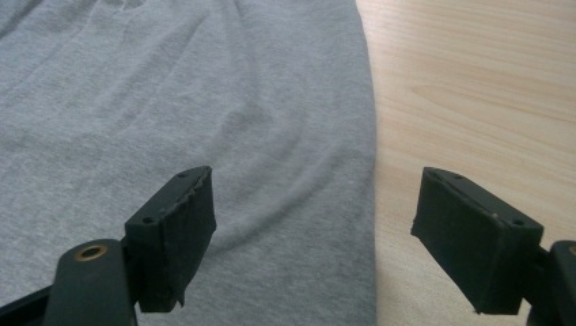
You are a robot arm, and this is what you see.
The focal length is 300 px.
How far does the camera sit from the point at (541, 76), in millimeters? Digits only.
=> 196
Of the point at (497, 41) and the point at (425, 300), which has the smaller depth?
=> point at (425, 300)
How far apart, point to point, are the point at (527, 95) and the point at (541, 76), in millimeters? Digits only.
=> 25
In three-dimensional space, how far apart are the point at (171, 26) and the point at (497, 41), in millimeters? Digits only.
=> 241
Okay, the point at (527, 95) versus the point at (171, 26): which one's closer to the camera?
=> point at (527, 95)
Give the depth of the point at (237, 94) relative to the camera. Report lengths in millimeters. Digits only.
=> 180
